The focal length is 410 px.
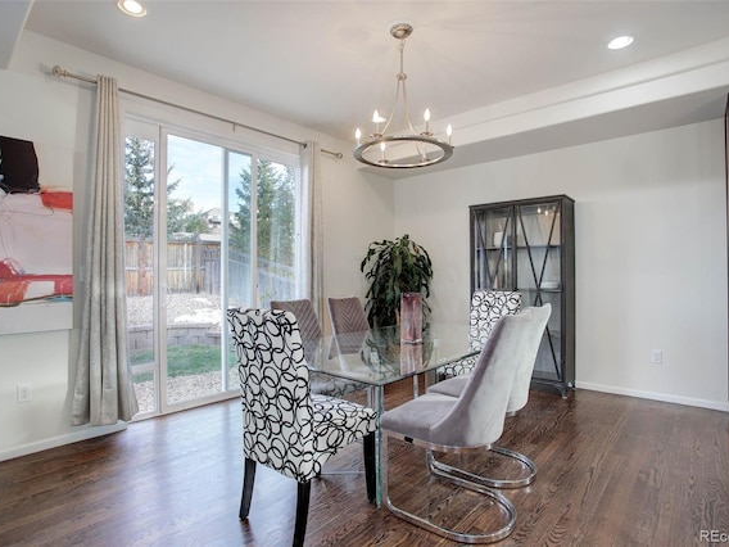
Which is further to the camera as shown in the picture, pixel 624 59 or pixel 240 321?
pixel 624 59

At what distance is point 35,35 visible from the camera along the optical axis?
112 inches

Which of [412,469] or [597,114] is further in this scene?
[597,114]

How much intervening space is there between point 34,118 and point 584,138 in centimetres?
452

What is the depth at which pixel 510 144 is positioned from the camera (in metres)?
4.16

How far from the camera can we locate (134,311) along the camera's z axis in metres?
3.38

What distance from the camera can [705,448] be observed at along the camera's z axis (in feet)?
8.80

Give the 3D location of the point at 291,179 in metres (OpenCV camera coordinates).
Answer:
(-0.80, -1.04, 4.59)

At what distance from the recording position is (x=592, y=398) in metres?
3.82

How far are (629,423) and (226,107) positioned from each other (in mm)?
4384

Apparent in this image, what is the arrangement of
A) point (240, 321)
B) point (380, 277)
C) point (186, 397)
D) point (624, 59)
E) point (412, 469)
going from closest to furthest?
point (240, 321), point (412, 469), point (624, 59), point (186, 397), point (380, 277)

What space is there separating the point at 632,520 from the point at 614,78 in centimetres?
316

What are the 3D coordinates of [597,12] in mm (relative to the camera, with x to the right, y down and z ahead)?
(1451, -1627, 2547)

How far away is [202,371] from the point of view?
12.6ft

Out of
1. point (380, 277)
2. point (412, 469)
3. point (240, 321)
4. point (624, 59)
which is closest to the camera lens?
point (240, 321)

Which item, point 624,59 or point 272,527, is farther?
point 624,59

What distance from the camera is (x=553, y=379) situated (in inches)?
155

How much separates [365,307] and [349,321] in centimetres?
166

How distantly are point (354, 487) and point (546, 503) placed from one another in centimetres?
100

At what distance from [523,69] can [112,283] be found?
3.53 metres

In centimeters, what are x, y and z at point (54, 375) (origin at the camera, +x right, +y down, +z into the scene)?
(-215, 71, 292)

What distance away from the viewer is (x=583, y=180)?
417 cm

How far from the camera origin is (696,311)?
356 centimetres
